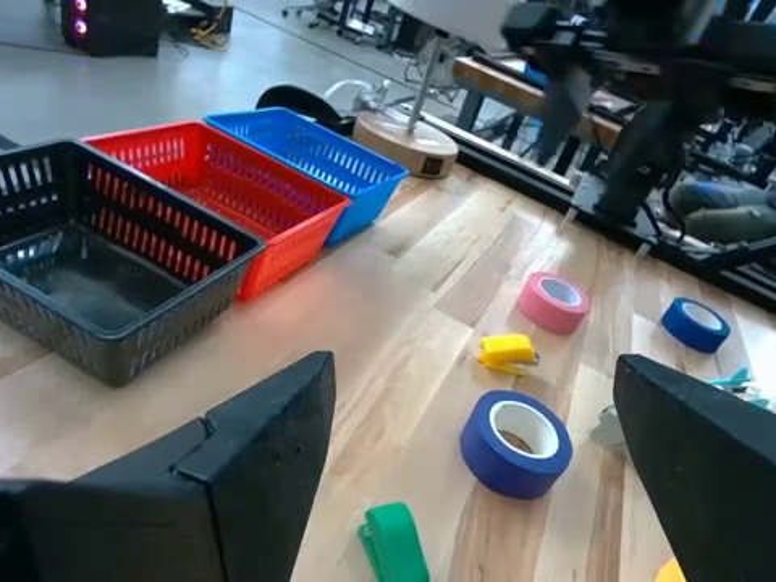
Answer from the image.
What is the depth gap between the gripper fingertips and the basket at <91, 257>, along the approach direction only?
approximately 22.8 centimetres
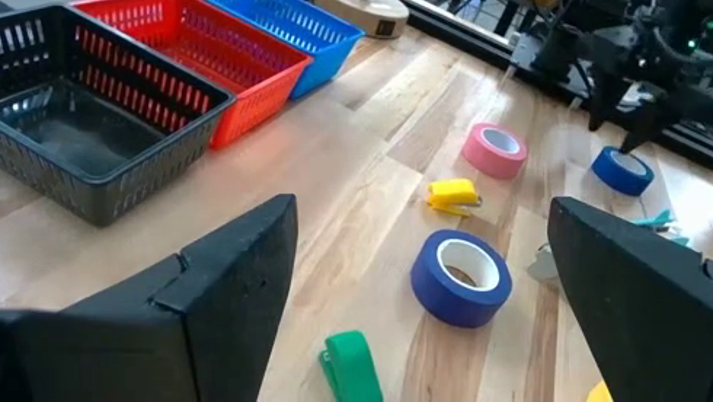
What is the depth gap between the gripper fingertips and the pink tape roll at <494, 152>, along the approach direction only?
approximately 32.8 centimetres
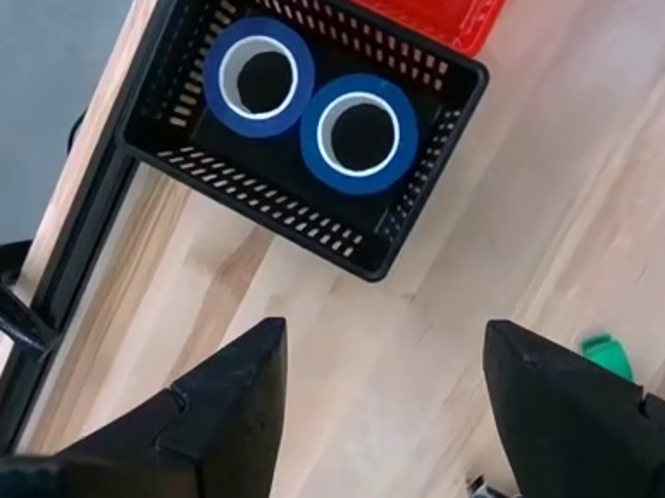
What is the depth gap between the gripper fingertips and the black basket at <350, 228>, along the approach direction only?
approximately 20.5 centimetres
